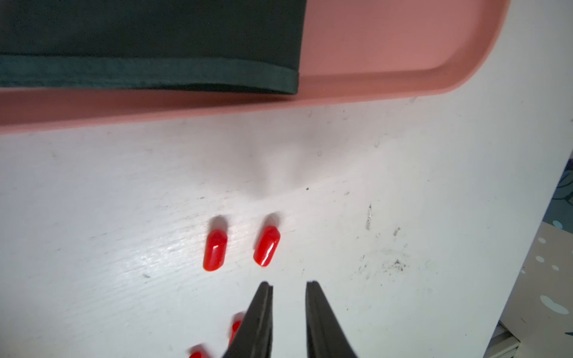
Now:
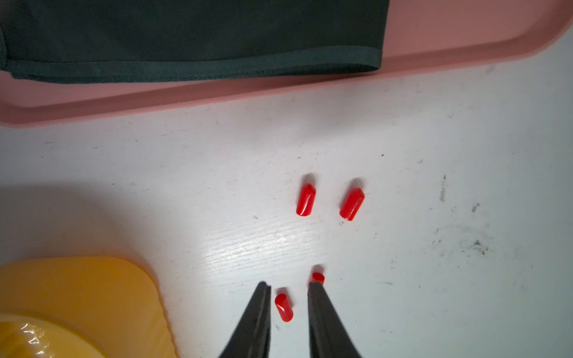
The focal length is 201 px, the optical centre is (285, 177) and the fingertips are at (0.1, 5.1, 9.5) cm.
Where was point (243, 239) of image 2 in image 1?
[132, 305]
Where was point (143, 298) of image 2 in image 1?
out of view
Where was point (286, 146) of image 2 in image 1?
[181, 185]
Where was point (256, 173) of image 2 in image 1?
[139, 222]
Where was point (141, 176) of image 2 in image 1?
out of view
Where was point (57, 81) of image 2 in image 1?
out of view
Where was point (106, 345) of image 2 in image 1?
out of view
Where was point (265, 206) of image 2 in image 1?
[158, 261]
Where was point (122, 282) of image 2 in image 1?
out of view
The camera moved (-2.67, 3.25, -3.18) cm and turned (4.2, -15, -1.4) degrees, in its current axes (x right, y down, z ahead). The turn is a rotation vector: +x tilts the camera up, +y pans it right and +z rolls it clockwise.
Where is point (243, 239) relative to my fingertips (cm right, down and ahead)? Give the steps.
Match in image 1: (132, 305)
Lens distortion: small
With the camera's turn undone = (132, 305) rotated by (-4.2, 15, 1.4) degrees = (195, 303)
Shift in y = 303 - 239 = 64 px
Pixels from centre = 303 - 177 = 126 px
Depth = (focal length * move down - pixels from centre * move ahead) / shift = (201 * 3.25 - 126 * (-3.18)) / 64 = (653.25 - (-400.68)) / 64 = 1053.93 / 64 = 16.5 cm
Right of the camera ~ -3.4 cm
Down from the camera ~ 4.7 cm
Offset = (right, down, depth) - fingertips = (-3.4, 4.7, 16.5) - (0.1, 5.1, 9.5) = (-3.5, -0.4, 7.0) cm
If I closed now, would that point be between the fingertips? no
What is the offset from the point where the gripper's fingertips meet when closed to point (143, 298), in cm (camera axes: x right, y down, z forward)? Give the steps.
Match in image 1: out of view, so can't triangulate
Estimated depth ~ 16.5 cm
Right of the camera ~ -11.8 cm
Down from the camera ~ 9.3 cm
Offset = (right, down, depth) - fingertips = (-11.8, 9.3, 16.5) - (0.1, 5.1, 9.5) = (-11.9, 4.2, 7.0) cm
If I closed now, would that point be between the fingertips? no
